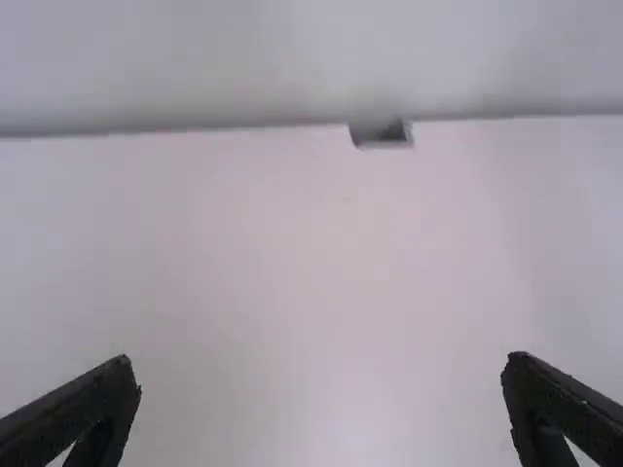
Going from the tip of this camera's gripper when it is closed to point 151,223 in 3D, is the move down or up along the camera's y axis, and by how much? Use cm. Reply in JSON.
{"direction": "up", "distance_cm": 4.5}

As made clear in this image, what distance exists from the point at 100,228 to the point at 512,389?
29.6 cm

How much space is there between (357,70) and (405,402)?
293 millimetres

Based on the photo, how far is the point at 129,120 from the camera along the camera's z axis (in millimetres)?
356

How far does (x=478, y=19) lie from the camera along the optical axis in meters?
0.328

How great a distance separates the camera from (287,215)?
324mm

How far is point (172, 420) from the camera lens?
0.253m

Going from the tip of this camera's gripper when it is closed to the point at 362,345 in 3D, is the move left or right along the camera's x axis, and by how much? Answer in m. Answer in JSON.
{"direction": "right", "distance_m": 0.033}

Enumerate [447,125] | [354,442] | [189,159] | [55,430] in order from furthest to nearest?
1. [447,125]
2. [189,159]
3. [354,442]
4. [55,430]

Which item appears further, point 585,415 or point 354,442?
point 354,442

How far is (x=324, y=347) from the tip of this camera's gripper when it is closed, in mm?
201

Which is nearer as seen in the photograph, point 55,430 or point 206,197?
point 55,430

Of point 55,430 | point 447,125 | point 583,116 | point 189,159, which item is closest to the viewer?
point 55,430

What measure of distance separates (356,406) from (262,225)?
158 millimetres

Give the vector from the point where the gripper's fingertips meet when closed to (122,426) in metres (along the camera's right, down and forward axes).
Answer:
(-0.046, 0.010, -0.007)

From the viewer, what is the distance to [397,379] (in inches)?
11.43

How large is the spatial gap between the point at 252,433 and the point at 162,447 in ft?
0.192

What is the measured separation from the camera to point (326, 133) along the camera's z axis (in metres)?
0.363

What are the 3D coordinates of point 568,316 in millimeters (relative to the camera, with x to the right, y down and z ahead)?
(224, 72, 339)

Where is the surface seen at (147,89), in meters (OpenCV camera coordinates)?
(-0.151, -0.130, 0.331)

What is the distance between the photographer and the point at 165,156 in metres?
0.323

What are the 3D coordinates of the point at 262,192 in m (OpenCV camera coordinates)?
(-0.050, -0.039, 0.328)

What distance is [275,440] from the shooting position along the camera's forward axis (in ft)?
0.854

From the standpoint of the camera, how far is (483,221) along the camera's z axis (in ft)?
1.177

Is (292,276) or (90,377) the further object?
(292,276)

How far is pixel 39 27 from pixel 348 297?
296mm

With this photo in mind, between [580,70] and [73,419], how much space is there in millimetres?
530
